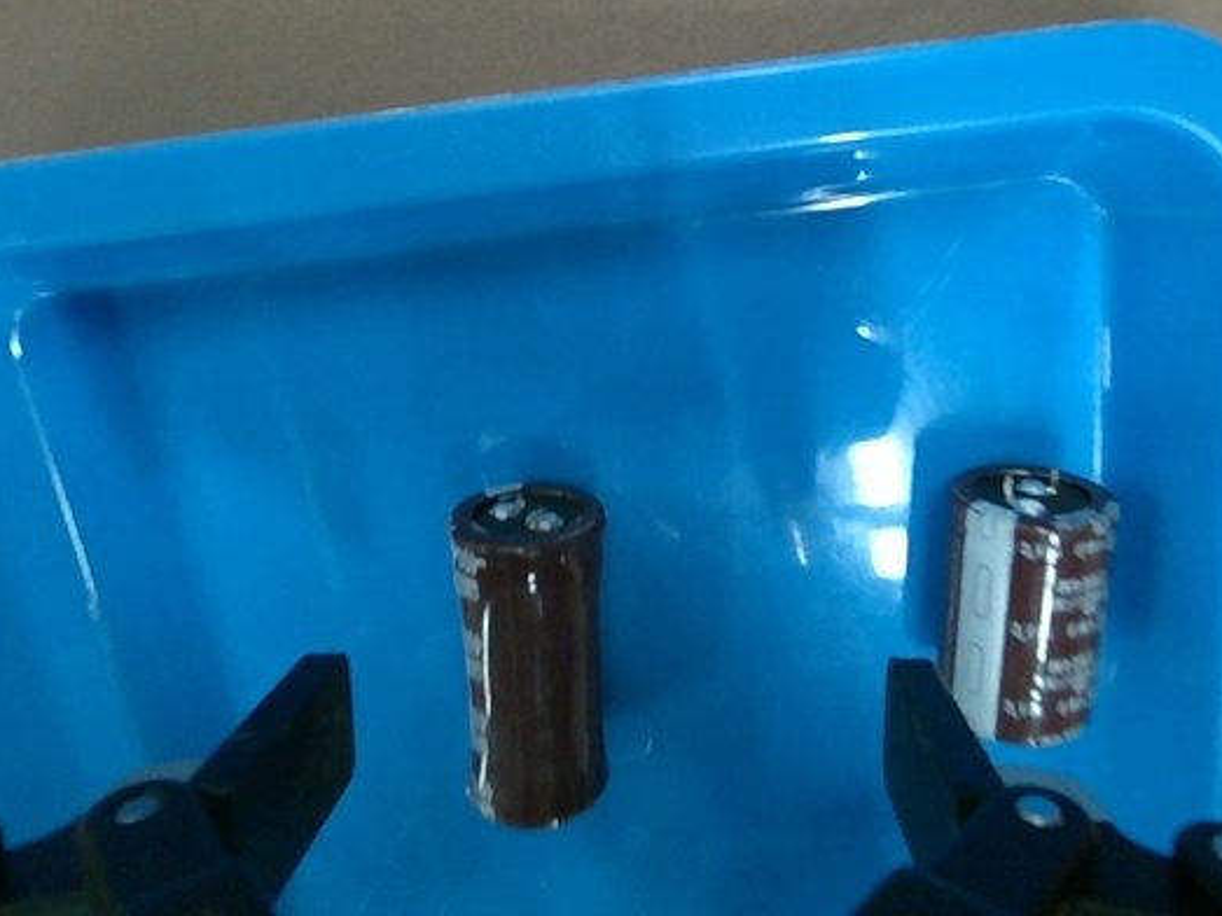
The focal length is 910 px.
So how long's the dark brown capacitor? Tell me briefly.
Around 6.4 cm, longest side.
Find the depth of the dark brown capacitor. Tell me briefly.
Looks like 15.9 cm.
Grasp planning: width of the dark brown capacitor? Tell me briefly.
Around 2.4 cm, I'd say.
